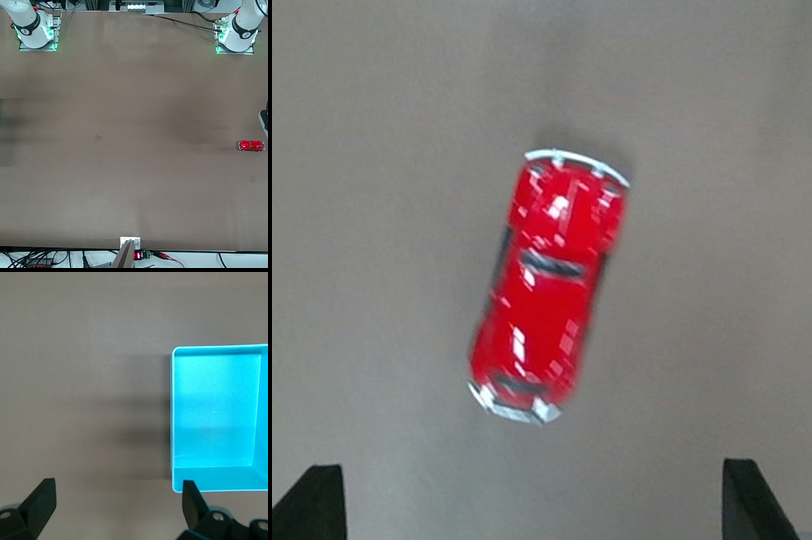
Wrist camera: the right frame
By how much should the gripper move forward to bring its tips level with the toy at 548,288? Looks like 0.094 meters.
